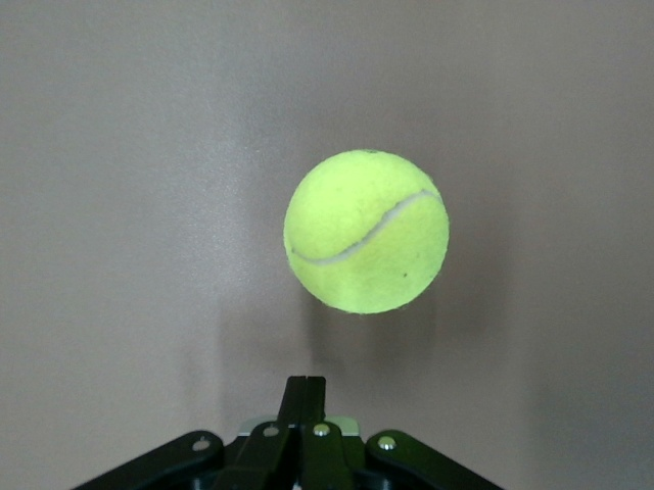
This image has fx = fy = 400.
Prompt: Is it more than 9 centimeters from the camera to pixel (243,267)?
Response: Yes

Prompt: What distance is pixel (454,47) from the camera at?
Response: Approximately 18.2 centimeters

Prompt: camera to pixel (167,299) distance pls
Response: Approximately 18.2 centimeters

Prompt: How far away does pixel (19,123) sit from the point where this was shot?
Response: Approximately 17.4 centimeters

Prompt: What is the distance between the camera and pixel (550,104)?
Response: Approximately 18.7 centimeters

